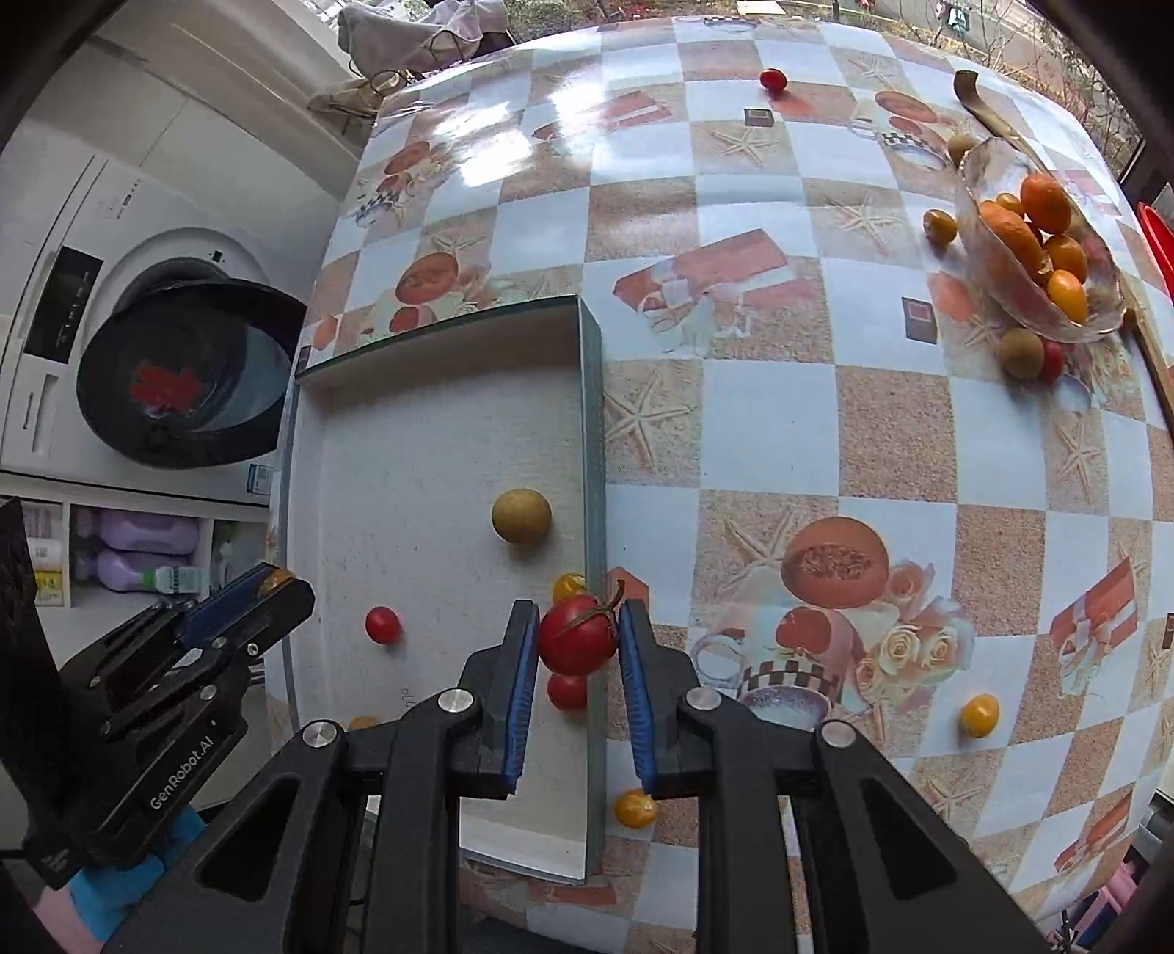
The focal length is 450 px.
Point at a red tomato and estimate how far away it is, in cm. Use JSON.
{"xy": [572, 650], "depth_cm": 11.1}
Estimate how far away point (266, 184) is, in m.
0.77
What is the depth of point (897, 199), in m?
0.17
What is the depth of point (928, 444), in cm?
16.7
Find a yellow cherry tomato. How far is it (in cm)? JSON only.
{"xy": [633, 806], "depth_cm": 18.2}
